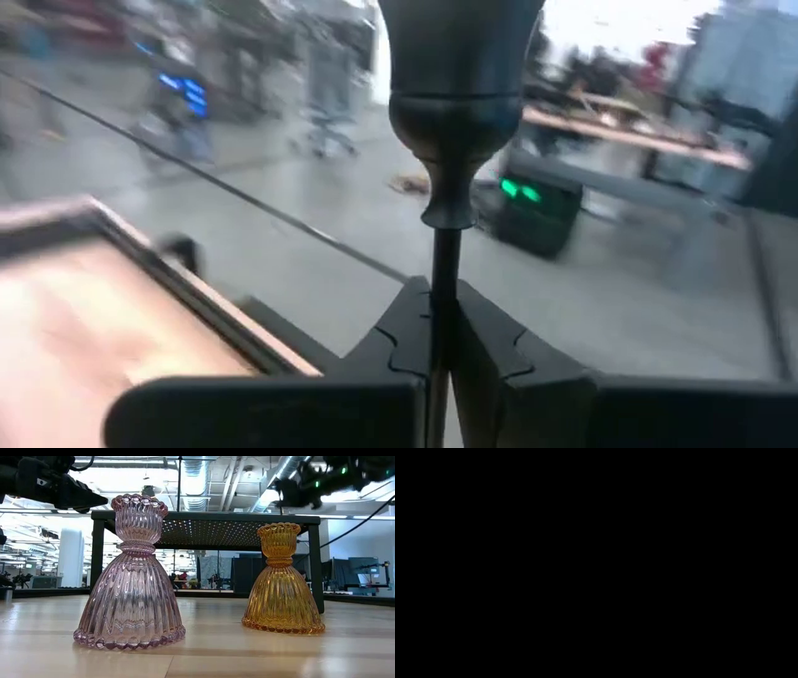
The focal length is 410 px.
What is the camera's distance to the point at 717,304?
268.3 centimetres

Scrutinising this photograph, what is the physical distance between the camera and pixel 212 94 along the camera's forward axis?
4656 mm

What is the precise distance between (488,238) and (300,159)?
1991mm

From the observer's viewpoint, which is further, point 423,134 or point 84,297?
point 84,297

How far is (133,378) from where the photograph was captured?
16.01 inches

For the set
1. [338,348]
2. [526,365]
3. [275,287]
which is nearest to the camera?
[526,365]

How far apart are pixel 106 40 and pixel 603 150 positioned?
17.128 ft

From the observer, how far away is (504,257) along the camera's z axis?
2.895 m

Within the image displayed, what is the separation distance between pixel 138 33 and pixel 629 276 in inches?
206.63

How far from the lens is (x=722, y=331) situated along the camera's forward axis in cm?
240.9

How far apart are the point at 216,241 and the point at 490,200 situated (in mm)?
1974

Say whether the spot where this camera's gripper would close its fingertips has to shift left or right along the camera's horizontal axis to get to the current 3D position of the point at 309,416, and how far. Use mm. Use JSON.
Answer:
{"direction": "left", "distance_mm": 18}

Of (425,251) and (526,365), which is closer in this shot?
(526,365)

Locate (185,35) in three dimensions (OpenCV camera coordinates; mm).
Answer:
(-2311, -2064, 4396)

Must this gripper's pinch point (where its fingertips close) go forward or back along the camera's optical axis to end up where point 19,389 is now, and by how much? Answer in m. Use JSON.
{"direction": "forward", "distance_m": 0.272}

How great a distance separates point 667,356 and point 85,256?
251.2cm

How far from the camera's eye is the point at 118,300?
0.508 m

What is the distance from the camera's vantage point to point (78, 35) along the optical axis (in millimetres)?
4393

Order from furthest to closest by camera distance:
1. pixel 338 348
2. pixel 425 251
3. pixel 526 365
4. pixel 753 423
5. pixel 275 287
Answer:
pixel 425 251 > pixel 275 287 > pixel 338 348 > pixel 526 365 > pixel 753 423

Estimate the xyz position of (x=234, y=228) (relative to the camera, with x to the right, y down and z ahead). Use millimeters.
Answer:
(-1048, 12, 2578)

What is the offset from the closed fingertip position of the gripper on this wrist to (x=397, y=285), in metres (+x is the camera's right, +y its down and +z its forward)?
(-0.022, 0.309, 2.146)

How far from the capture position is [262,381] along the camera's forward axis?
0.036 meters

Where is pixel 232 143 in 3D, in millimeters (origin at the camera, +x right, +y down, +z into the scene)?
(-1707, -861, 4165)

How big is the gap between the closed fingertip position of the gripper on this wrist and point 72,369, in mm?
470

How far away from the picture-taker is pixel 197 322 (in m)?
0.492

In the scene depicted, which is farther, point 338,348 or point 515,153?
point 515,153

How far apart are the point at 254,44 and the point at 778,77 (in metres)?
4.911
